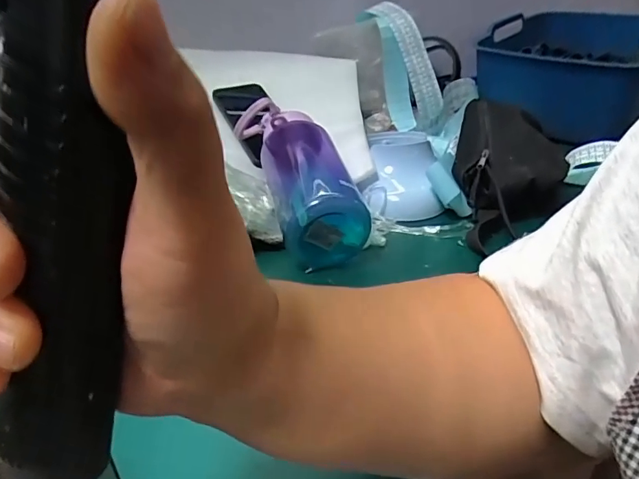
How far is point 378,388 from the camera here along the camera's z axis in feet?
0.646

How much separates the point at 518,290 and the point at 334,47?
693 mm

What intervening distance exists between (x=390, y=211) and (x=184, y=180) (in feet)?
1.581

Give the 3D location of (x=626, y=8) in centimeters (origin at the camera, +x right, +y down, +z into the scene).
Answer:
(66.0, -49.8, 100.2)

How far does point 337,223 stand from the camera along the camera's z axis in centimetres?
44.7

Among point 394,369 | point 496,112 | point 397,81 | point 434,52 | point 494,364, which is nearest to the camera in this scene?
point 394,369

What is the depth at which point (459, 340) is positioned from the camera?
0.223m

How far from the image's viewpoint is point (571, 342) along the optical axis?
22.2 cm

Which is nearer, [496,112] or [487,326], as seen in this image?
[487,326]

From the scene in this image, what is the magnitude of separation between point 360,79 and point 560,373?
2.331 ft

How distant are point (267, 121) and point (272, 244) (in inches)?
6.56

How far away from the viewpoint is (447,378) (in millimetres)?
217

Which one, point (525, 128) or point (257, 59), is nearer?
point (525, 128)

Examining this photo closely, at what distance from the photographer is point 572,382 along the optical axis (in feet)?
0.734

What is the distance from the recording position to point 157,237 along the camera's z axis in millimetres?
122

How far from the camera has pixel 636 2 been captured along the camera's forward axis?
100.5 cm

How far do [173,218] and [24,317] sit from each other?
0.046 m

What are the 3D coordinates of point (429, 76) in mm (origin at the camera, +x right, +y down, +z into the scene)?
(186, -275, 787)

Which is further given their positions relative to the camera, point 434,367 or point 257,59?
point 257,59

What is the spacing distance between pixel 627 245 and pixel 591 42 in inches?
36.44

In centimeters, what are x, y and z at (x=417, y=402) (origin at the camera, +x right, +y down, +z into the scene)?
(4.3, 7.2, 20.7)

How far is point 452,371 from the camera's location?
0.218 m

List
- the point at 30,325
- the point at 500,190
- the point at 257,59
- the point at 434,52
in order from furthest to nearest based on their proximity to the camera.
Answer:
the point at 434,52
the point at 257,59
the point at 500,190
the point at 30,325
